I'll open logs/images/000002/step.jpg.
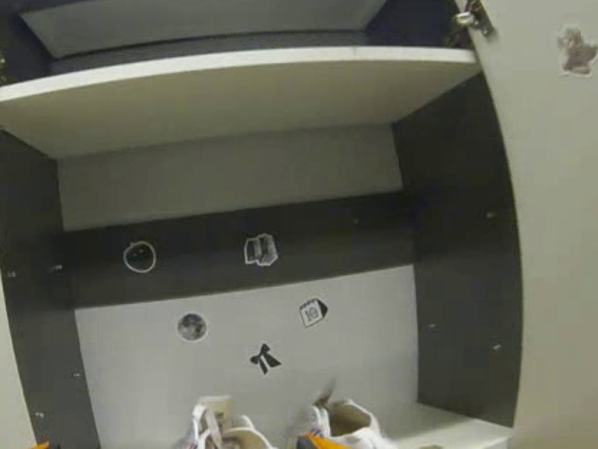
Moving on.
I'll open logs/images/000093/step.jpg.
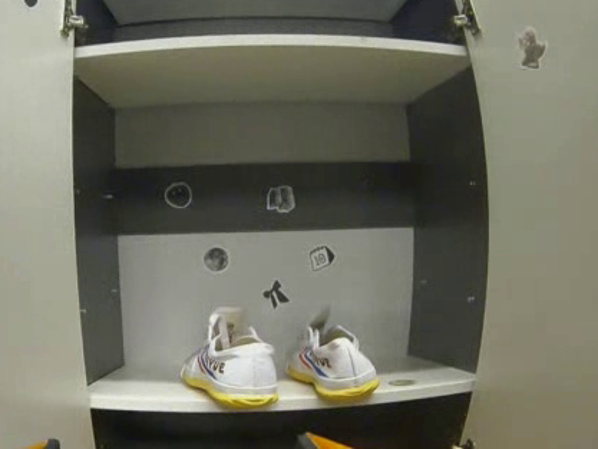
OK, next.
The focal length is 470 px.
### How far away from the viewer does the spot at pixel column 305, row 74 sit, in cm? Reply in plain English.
Approximately 59.0 centimetres.

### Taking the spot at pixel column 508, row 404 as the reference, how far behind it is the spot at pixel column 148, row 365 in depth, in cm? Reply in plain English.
27.5 centimetres.

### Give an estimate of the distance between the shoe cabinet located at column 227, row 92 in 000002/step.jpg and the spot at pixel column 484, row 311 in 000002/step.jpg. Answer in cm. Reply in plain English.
It's about 38.3 centimetres.

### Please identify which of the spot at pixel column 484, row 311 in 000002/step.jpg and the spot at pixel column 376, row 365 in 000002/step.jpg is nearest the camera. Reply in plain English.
The spot at pixel column 484, row 311 in 000002/step.jpg is closer.

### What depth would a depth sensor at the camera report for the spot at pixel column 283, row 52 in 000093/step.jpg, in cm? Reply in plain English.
50.2 centimetres.

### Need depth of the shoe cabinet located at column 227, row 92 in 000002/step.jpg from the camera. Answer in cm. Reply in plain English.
I'd estimate 43.6 centimetres.

